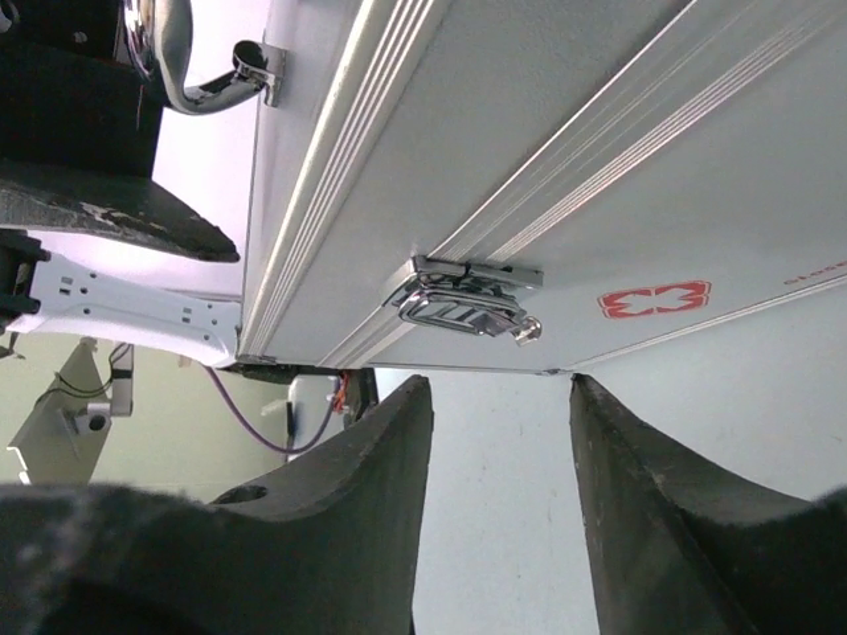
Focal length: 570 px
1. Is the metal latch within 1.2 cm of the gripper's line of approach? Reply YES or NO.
NO
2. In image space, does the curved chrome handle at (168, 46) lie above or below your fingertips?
In the picture, the curved chrome handle at (168, 46) is above the fingertips.
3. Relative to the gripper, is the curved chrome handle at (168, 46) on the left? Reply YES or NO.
YES
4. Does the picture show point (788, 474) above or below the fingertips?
Point (788, 474) appears below the fingertips in the picture.
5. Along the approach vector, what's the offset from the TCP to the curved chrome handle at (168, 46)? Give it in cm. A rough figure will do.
Projected onto the approach axis, the distance from the fingertips to the curved chrome handle at (168, 46) comes to 5 cm.
